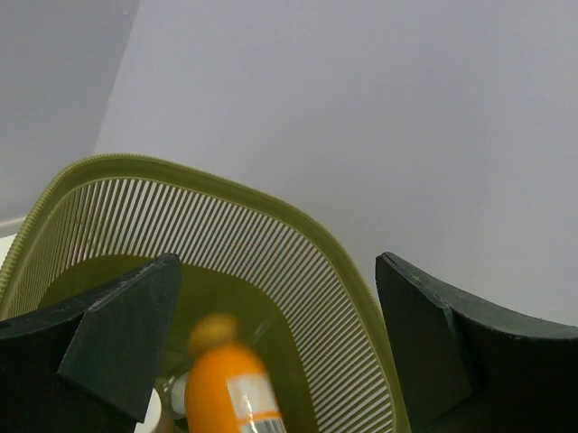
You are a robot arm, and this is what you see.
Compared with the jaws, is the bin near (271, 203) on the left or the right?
Left.
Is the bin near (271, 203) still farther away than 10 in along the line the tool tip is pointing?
No.
